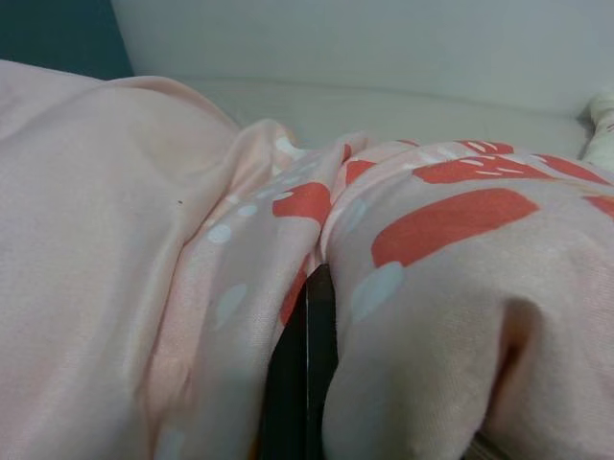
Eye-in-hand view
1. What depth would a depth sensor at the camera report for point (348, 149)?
0.137 meters
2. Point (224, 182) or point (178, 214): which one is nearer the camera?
Point (178, 214)
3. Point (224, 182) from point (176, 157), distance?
0.018 meters
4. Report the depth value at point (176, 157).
0.134 meters
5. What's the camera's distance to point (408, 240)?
0.069 meters
